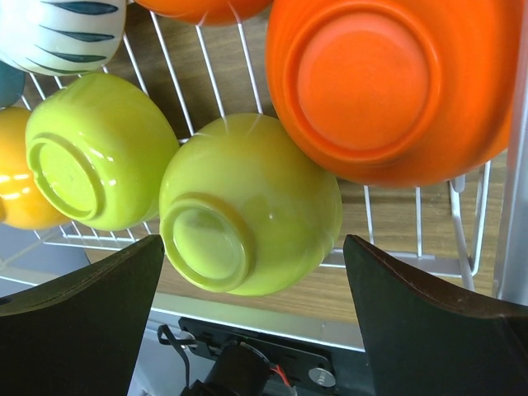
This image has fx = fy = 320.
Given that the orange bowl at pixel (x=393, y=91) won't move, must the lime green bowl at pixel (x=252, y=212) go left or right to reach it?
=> right
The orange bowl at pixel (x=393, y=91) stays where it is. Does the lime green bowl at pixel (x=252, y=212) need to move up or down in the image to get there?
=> up
